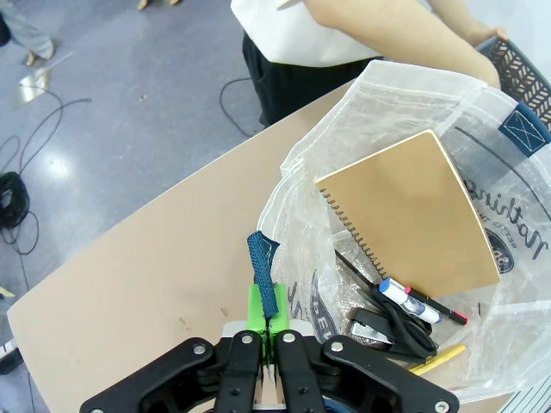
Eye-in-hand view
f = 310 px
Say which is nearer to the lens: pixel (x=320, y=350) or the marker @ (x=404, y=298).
pixel (x=320, y=350)
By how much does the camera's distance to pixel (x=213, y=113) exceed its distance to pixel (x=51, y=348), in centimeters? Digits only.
115.8
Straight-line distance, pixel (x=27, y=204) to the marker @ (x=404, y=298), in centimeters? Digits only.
201.9
